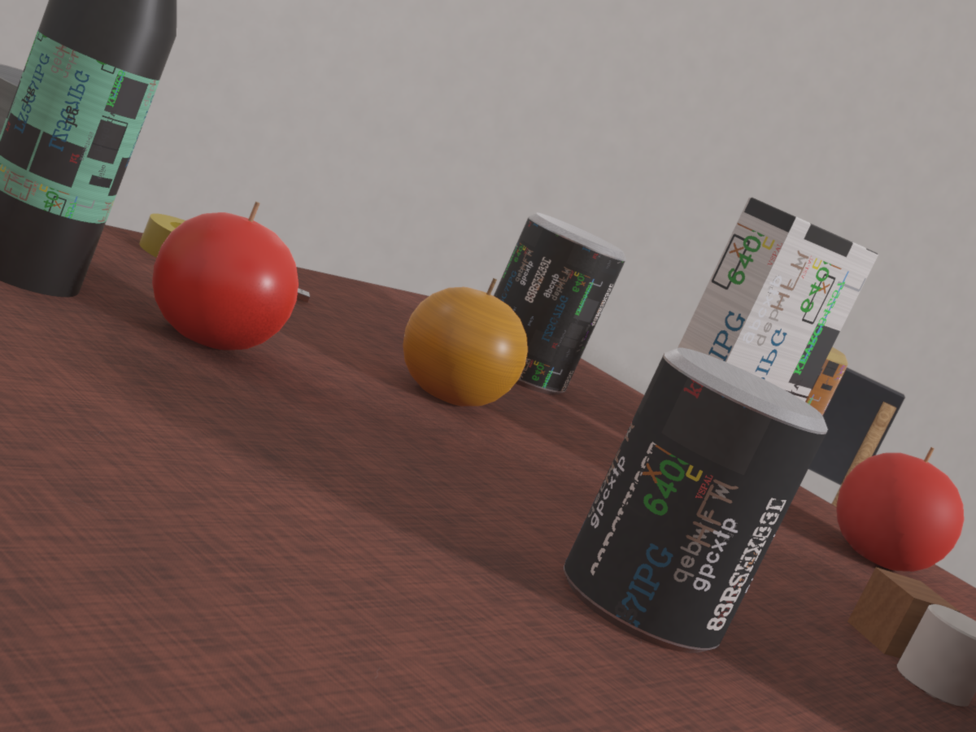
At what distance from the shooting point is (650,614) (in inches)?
21.48

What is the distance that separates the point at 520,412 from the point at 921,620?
28.5cm

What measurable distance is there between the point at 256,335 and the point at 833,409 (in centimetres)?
224.0

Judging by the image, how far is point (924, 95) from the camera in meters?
3.982

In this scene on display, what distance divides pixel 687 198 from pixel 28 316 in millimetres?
3313

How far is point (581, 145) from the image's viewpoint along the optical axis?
3622mm

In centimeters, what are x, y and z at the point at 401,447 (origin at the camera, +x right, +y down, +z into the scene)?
(-4.3, 4.0, 66.6)

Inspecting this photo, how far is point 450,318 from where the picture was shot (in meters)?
0.763

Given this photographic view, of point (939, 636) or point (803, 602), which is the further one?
point (803, 602)

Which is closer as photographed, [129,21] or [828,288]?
[129,21]

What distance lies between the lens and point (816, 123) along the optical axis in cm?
387.6

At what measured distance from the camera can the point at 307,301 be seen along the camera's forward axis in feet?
2.903

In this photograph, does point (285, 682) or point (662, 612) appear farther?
point (662, 612)

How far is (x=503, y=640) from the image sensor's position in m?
0.489

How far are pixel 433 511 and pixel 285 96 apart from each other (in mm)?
2818

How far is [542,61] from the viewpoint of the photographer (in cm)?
349.7

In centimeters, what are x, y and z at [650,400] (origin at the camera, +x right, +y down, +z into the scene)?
(6.7, 1.4, 55.7)
